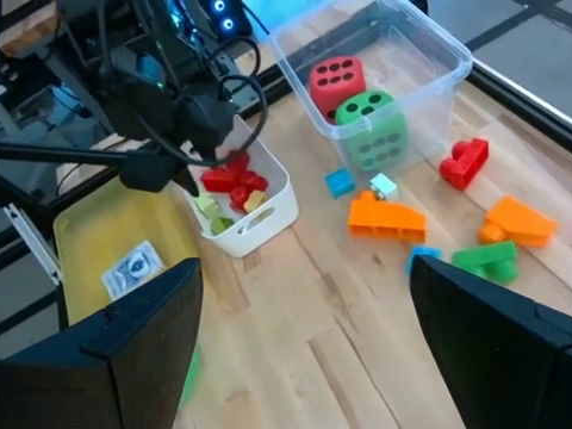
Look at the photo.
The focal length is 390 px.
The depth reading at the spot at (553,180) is 19in.
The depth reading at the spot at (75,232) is 26in.
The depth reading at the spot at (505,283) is 17in.
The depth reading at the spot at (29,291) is 73in.
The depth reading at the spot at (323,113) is 23in.
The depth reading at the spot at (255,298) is 20in.
